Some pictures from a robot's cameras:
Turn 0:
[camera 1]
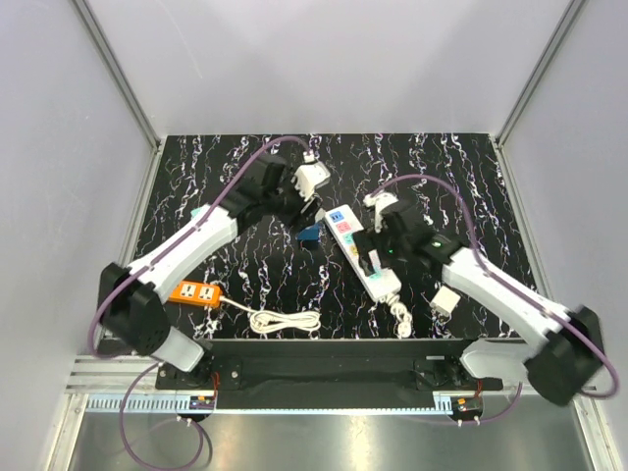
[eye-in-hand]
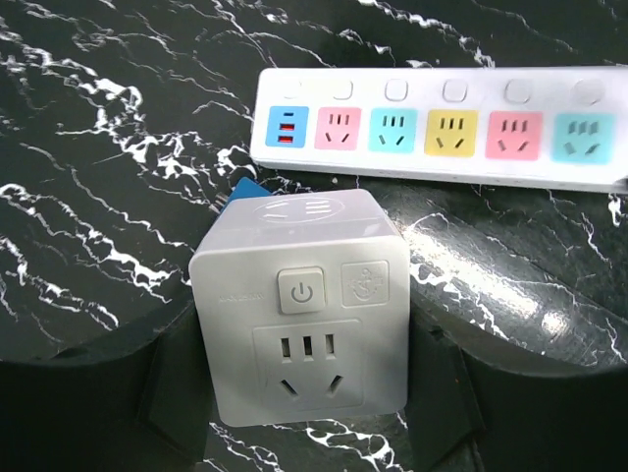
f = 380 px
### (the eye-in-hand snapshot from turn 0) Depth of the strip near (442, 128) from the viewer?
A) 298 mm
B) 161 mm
A

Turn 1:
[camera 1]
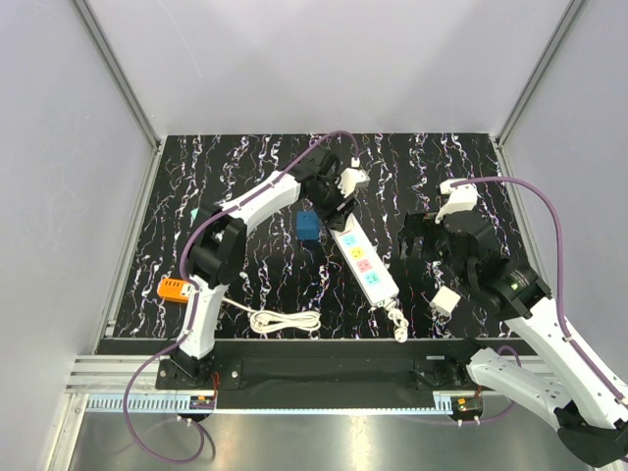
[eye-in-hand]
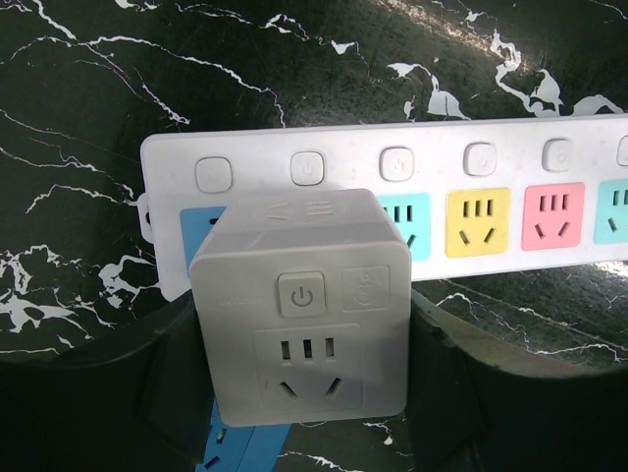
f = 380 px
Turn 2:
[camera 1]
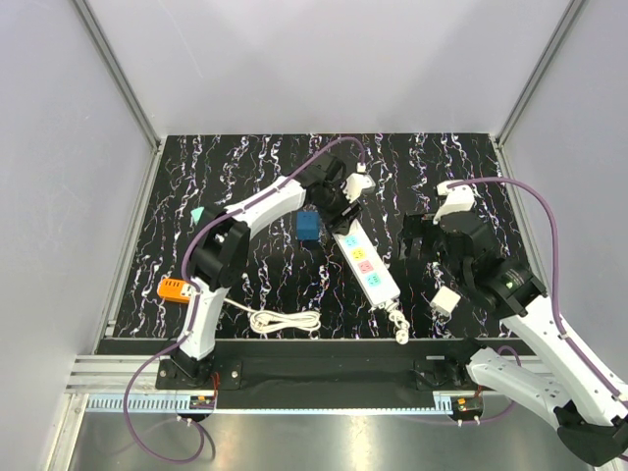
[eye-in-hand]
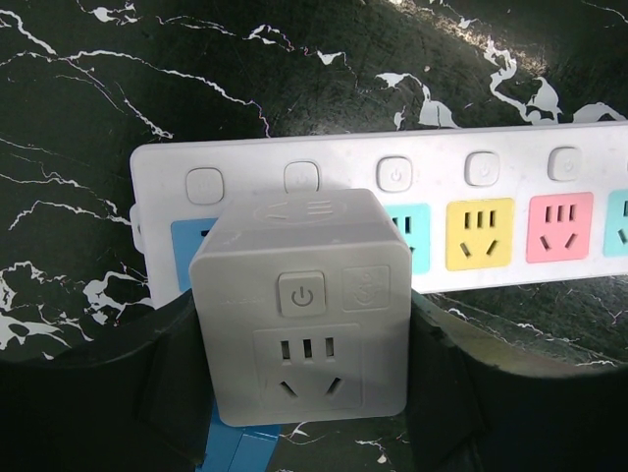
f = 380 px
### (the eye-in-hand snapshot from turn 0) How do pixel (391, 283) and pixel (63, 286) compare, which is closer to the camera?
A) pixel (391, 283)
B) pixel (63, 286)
A

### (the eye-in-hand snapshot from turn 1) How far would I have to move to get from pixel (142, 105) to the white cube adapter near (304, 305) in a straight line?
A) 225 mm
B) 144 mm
B

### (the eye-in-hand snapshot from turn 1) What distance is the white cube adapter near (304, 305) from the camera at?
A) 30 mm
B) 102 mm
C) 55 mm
B

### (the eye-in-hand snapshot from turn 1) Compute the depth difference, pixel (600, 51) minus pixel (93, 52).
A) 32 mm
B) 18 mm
A

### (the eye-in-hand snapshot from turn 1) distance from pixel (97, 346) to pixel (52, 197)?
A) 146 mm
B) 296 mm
A

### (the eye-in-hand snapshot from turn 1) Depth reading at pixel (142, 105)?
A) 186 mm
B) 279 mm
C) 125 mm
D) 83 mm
A

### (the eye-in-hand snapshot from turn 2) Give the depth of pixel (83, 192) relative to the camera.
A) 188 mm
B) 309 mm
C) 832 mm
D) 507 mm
A

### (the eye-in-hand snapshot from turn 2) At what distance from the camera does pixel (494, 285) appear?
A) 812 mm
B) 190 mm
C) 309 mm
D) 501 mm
B

